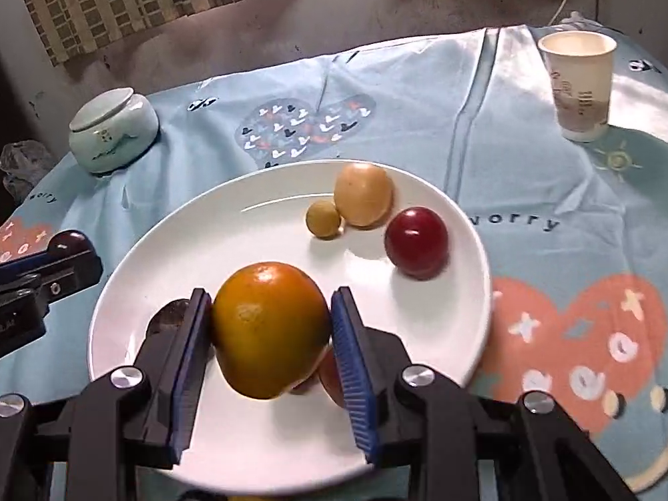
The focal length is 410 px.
[request] Estimate the tan round fruit seen at (363,195)'s real width, not how big it looks in the image. Roughly is fine.
[reply] ~4 cm
[request] Which object has the greater depth, the orange fruit seen at (270,312) or the plate seen at (288,444)?
[reply] The plate
[request] Calculate the distance from the orange fruit seen at (270,312) to the plate seen at (288,444). Roughly is fine.
[reply] ~12 cm
